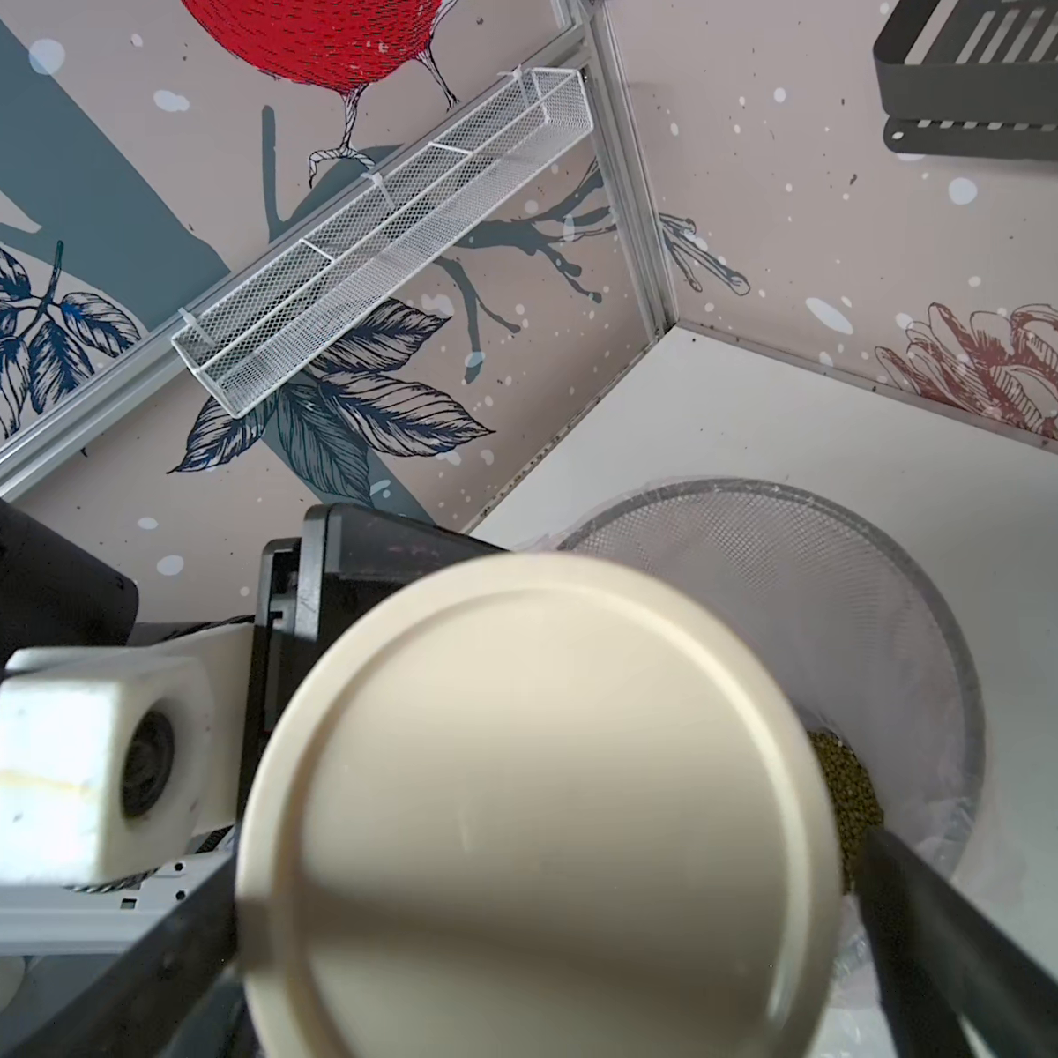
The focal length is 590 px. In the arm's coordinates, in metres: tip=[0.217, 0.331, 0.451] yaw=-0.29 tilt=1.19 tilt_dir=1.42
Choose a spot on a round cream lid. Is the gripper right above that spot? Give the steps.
Round cream lid: pixel (540, 839)
Spot straight below the gripper: (573, 861)
Error right in the image ~ 0.000 m
Error up in the image ~ -0.001 m
Image right, in the arm's axes = (cos(yaw), sin(yaw)) = (cos(-0.29), sin(-0.29)) = (0.958, -0.286)
Image up, in the arm's axes = (-sin(yaw), cos(yaw)) = (0.286, 0.958)
Move = error right * image right + error up * image up = 0.000 * (0.958, -0.286) + (-0.001) * (0.286, 0.958) = (0.000, -0.001) m
Target = tip + move = (0.217, 0.331) + (0.000, -0.001) = (0.217, 0.330) m
Length of the move = sqrt(0.000**2 + (-0.001)**2) = 0.001 m
Lined up (within 0.02 m)? 0.001 < 0.02, so yes
